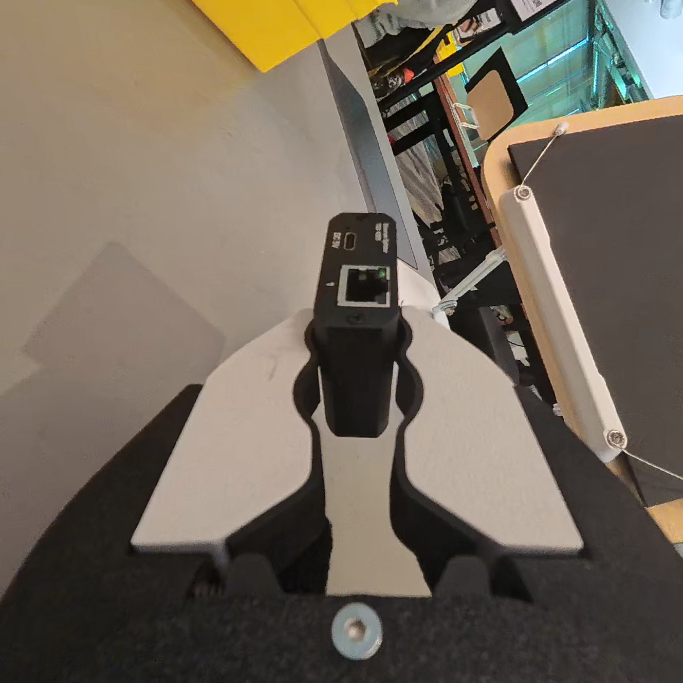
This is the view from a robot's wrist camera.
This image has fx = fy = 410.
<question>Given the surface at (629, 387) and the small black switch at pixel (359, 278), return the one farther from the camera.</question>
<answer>The surface at (629, 387) is deeper.</answer>
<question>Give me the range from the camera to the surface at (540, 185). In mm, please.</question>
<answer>Maybe 322 mm.</answer>
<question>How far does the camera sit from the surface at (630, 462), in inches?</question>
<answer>It's 10.7 in away.</answer>
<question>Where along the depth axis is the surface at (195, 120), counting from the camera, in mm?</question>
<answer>Around 220 mm.</answer>
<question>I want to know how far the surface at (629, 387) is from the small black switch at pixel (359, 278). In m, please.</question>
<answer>Close to 0.266 m.</answer>
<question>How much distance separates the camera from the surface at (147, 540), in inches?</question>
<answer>I'd say 2.5 in.</answer>
